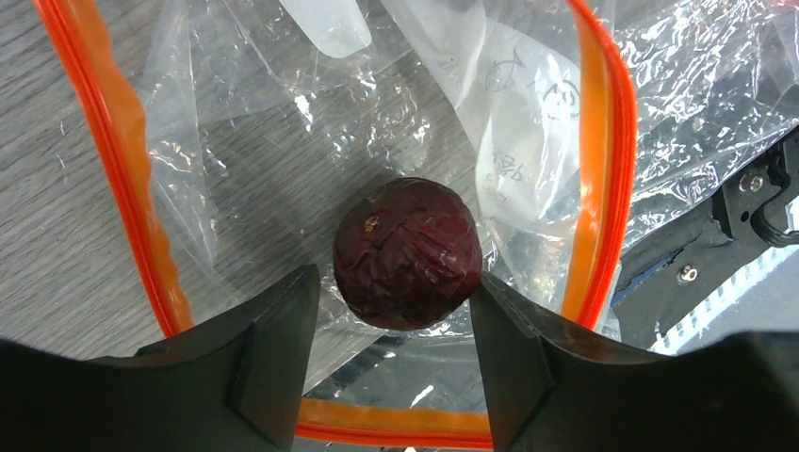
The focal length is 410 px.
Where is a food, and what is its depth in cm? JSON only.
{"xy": [406, 245], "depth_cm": 11.5}
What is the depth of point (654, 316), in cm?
22.2
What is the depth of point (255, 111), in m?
0.13
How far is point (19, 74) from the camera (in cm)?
11.0
